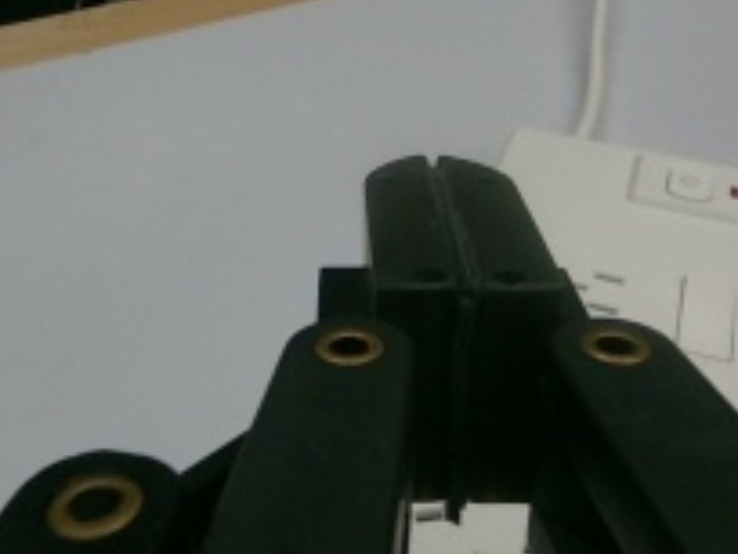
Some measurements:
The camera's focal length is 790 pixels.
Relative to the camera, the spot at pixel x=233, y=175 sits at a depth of 29.9 centimeters.
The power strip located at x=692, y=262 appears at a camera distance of 22.3 centimeters.
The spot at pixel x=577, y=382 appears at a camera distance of 7.3 centimeters.
